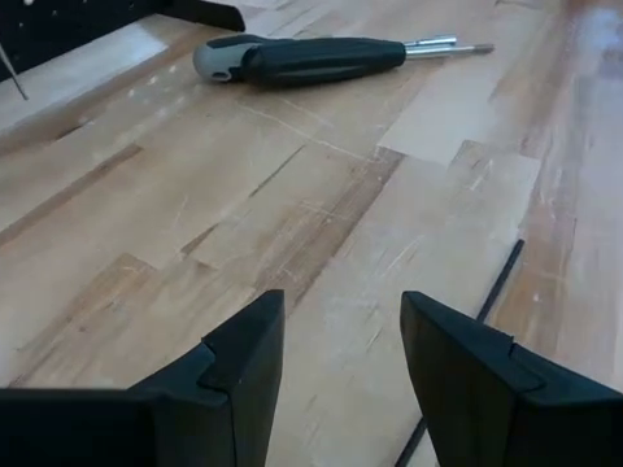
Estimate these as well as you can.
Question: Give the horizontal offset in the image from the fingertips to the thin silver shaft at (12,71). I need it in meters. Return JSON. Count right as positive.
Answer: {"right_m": -0.206}

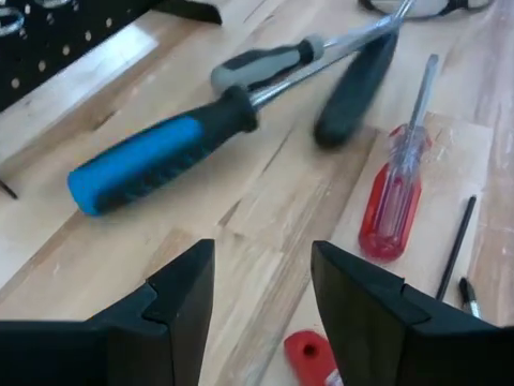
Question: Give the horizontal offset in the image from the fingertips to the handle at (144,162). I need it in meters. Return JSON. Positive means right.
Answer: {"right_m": -0.062}

